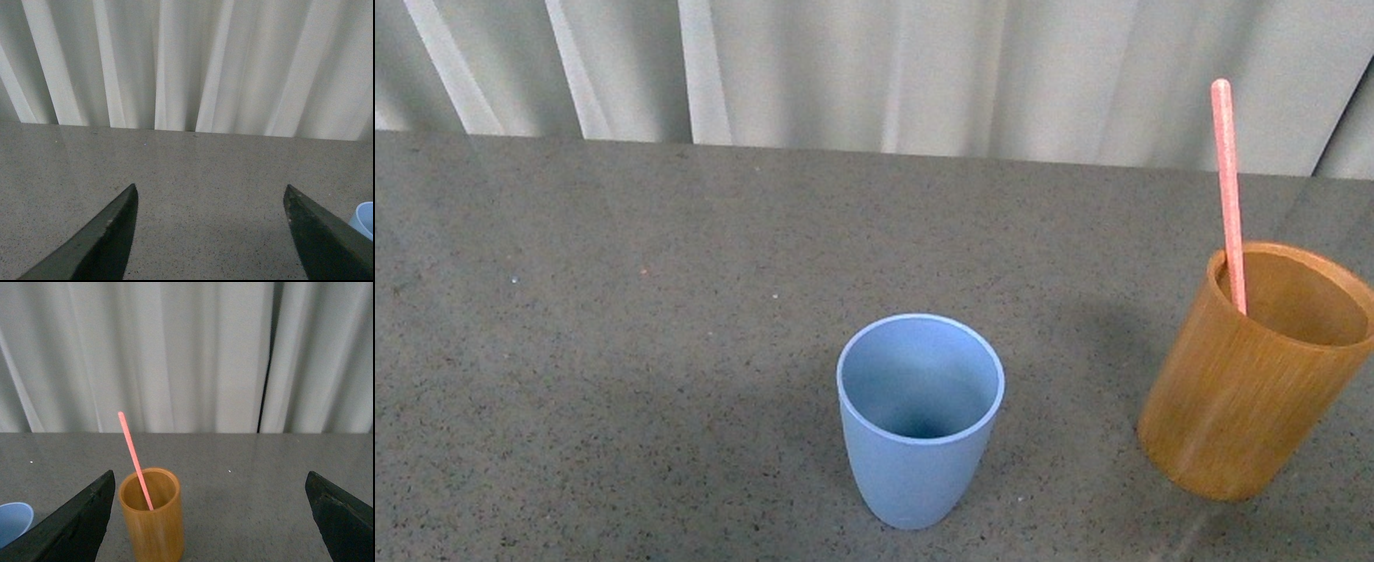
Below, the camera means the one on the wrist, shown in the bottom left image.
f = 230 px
Camera distance of the chopstick @ (x=134, y=460)? approx. 0.308 meters
Could you estimate how far the holder @ (x=153, y=521) is from the camera? approx. 0.261 meters
Of the two, the point at (x=121, y=308) and the point at (x=246, y=540), which is closest to the camera? the point at (x=246, y=540)
What's the length of the vector from the chopstick @ (x=134, y=460) to the holder @ (x=153, y=521)? approx. 0.084 meters
Distance of the point at (x=139, y=437) from the lens? approx. 0.632 meters
What's the distance between the point at (x=139, y=437) and the point at (x=121, y=308)? approx. 0.317 meters
Of the two, the point at (x=308, y=379) and the point at (x=81, y=297), which one is farther back? the point at (x=308, y=379)
how far the point at (x=308, y=379) from the point at (x=246, y=540) approx. 0.421 meters
